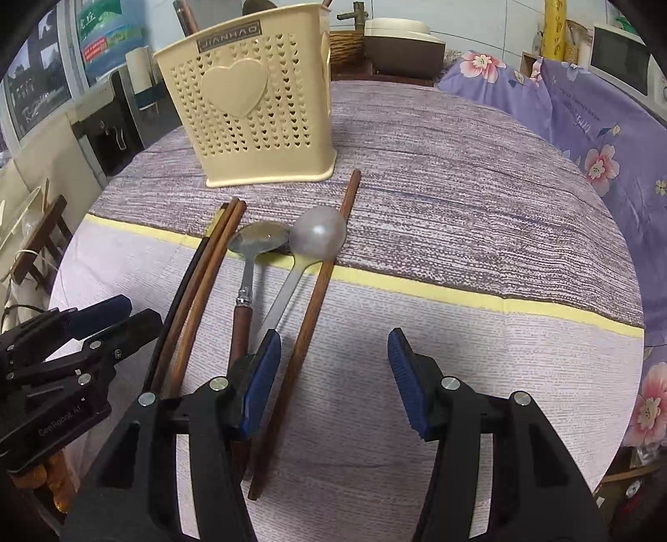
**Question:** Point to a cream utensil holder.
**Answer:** (254,109)

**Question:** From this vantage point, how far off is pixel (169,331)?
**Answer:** 0.135 metres

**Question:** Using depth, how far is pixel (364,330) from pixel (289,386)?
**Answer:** 0.049 metres

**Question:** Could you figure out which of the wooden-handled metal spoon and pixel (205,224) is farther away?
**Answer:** Pixel (205,224)

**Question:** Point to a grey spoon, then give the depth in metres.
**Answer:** (319,238), 0.154 metres

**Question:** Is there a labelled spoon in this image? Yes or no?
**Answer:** No

